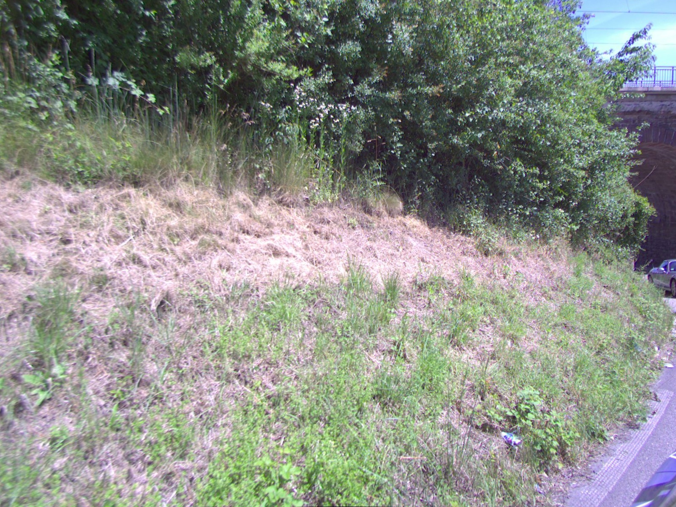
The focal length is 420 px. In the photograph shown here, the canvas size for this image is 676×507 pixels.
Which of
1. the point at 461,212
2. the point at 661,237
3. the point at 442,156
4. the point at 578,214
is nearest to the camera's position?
the point at 461,212

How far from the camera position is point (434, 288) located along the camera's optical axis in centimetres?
425

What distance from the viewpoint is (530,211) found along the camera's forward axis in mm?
8174

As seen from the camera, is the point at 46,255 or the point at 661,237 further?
the point at 661,237

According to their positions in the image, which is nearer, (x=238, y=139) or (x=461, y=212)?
(x=238, y=139)

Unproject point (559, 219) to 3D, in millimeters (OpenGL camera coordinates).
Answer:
(5111, 755, -9558)

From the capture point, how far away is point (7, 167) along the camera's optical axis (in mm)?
2905

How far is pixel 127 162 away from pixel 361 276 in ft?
6.95

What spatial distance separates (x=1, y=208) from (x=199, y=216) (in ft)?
4.12

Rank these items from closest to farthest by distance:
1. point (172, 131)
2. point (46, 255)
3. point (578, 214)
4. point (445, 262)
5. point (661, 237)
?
point (46, 255) < point (172, 131) < point (445, 262) < point (578, 214) < point (661, 237)

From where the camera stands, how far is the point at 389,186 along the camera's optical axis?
6175mm

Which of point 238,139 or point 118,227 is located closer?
point 118,227

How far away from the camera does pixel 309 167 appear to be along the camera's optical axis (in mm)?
5275

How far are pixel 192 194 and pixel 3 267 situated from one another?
1.54m

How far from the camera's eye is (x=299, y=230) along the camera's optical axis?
4126 mm

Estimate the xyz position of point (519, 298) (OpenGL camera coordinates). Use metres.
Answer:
(2.07, -0.49, -4.75)

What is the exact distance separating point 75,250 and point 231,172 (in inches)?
77.6

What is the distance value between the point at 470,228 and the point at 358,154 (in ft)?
6.59

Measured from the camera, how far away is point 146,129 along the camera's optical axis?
408 cm

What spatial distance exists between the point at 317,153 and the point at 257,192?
3.20ft

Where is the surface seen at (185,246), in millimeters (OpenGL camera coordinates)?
(-1125, 55, -3132)

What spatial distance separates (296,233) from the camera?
4043 millimetres

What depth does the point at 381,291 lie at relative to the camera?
3.69 metres
